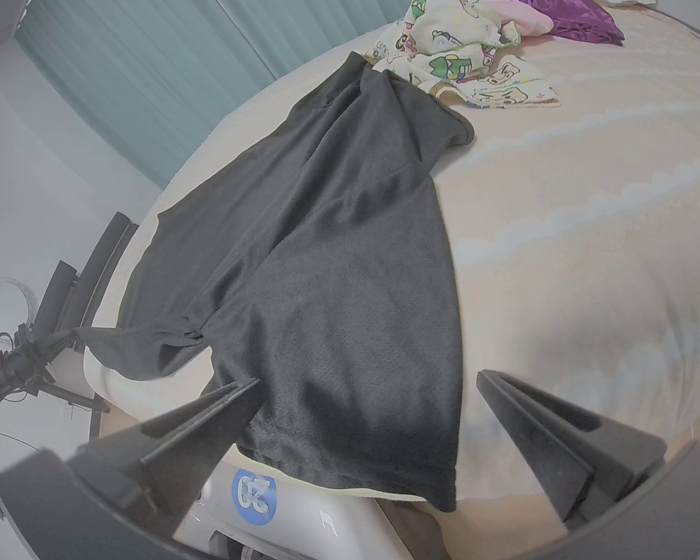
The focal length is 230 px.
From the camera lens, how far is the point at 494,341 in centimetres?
8.6

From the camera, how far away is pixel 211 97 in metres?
1.251

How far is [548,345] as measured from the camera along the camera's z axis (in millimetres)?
74

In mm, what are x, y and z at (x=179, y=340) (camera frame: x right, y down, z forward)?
(-148, 54, 177)

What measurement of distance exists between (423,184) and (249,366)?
0.150 metres

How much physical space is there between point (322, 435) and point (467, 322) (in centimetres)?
8.4

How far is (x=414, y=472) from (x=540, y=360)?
2.62 inches

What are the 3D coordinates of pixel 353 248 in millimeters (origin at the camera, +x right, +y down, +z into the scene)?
(2, -18, 137)

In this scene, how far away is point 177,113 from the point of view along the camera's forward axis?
1.315 meters

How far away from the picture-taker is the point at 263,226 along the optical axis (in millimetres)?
195

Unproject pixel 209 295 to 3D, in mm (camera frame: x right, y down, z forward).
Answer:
(-113, 14, 174)

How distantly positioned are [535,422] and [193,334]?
0.219m

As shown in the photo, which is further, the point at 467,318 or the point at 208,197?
the point at 208,197

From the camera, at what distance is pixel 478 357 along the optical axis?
0.286 ft

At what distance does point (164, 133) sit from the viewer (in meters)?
1.446

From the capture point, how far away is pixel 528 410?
0.053 m

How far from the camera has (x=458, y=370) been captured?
88mm

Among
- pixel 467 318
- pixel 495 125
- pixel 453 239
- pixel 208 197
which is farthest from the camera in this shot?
pixel 208 197

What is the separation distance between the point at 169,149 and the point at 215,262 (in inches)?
90.06

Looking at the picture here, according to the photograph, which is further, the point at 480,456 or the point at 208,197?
the point at 208,197

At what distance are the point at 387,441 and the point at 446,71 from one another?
308mm

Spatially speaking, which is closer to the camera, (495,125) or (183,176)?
(495,125)

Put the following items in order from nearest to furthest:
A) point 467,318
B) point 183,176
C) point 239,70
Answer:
point 467,318, point 183,176, point 239,70
